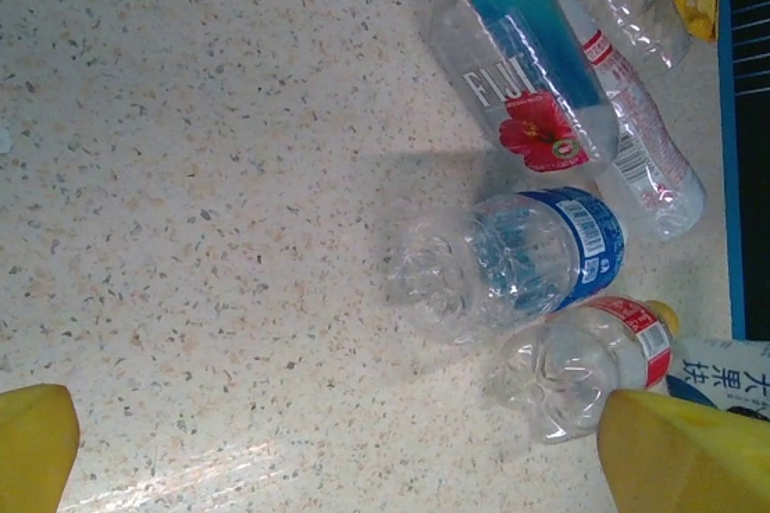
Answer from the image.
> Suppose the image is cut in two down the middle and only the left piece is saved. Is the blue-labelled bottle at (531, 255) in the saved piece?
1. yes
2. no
2
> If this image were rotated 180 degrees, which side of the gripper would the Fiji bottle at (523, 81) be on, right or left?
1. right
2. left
2
